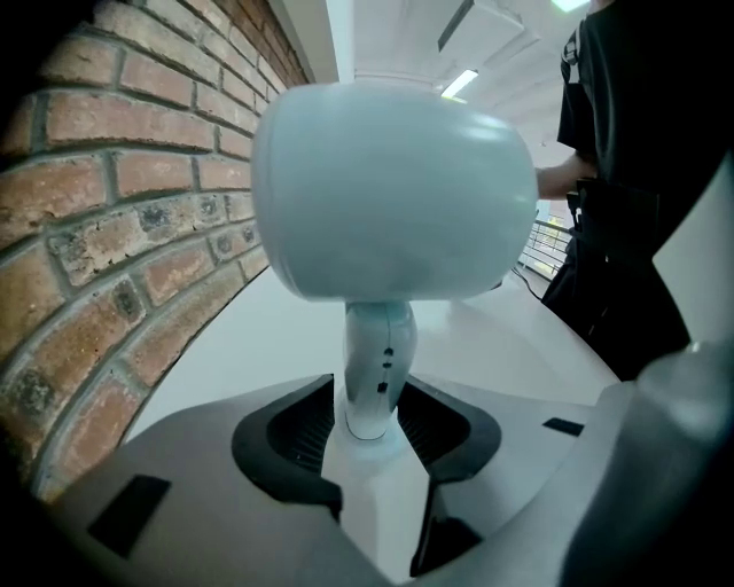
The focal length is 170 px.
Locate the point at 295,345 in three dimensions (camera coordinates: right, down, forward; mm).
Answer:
(-85, 65, 197)

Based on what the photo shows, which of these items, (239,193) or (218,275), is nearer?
(218,275)

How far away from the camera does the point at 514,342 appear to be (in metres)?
0.217

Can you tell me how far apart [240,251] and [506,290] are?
590 mm

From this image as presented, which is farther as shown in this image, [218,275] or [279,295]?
[279,295]

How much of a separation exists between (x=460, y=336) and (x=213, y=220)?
409 millimetres

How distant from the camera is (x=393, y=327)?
6.2cm

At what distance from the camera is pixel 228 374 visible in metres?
0.147

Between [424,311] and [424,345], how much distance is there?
0.078m

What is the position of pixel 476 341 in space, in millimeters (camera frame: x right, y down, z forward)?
(160, 70, 221)

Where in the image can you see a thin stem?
(373, 362)

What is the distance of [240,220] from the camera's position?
271mm

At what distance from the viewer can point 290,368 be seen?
0.169 m

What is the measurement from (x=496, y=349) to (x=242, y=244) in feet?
1.512

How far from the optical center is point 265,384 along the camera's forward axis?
147 millimetres

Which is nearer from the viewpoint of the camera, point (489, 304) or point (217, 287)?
point (217, 287)

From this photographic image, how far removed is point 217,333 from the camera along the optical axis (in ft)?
0.627

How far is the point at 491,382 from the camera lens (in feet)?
0.536
